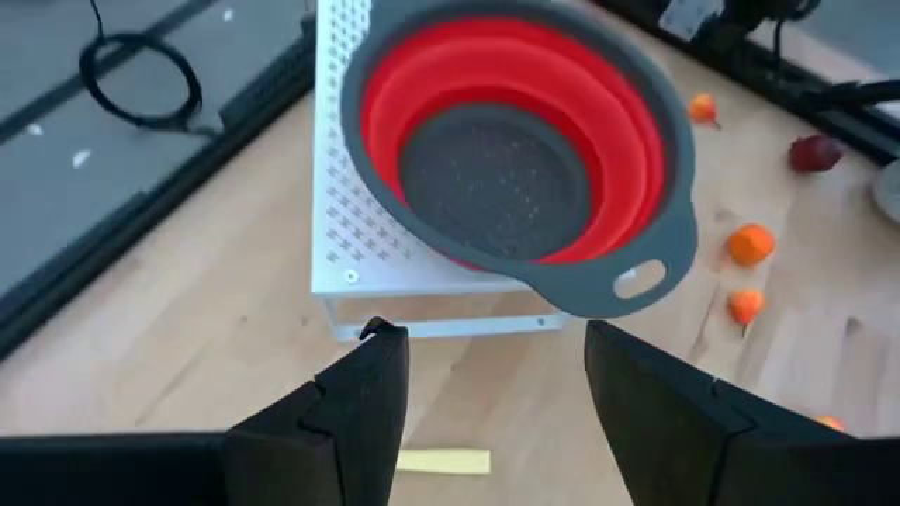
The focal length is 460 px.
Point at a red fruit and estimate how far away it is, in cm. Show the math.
Location: (817, 152)
Opposite edges: (816, 135), (816, 172)
Size in the image = 172 - 135 = 37 px
Real size: about 4.4 cm
Distance from the camera = focal length * real size / size in the image = 460 * 4.4 / 37 = 54.7 cm
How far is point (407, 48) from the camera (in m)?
0.284
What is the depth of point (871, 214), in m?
0.555
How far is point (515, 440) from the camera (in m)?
0.388
